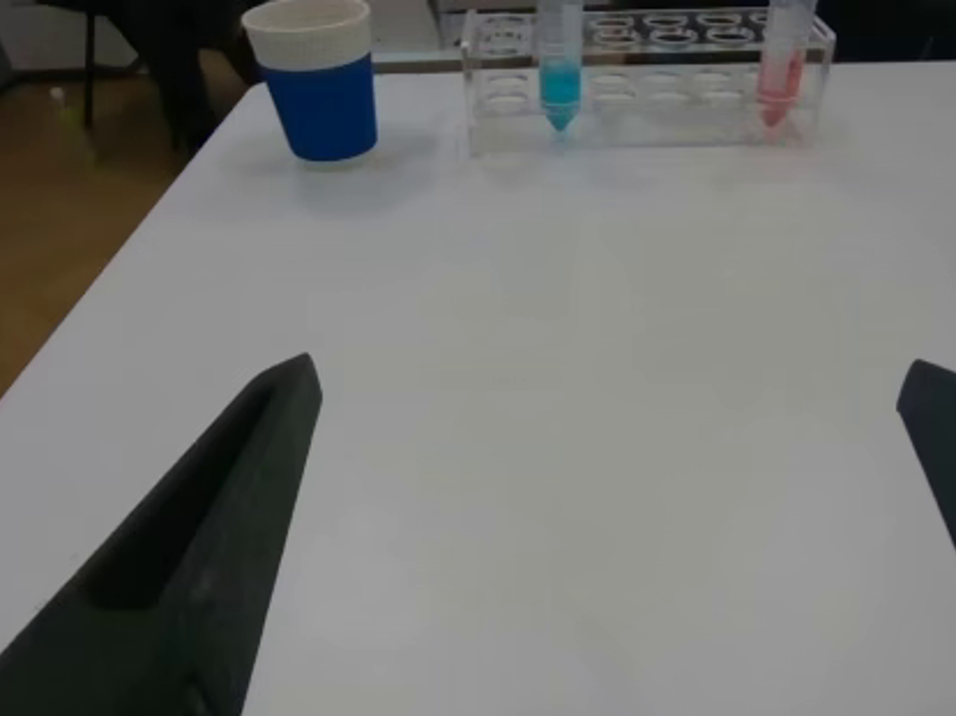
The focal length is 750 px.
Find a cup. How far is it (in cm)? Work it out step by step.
Position in the image: (316, 118)
Edge pixels: (267, 83), (373, 76)
Size in pixels = sqrt((373 - 267)^2 + (83 - 76)^2) = 106 px
Real size ≈ 6.4 cm
Depth = focal length * real size / size in pixels = 750 * 6.4 / 106 = 45.3 cm
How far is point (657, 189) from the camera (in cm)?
46.9
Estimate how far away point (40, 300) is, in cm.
168.5
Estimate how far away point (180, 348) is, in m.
0.361
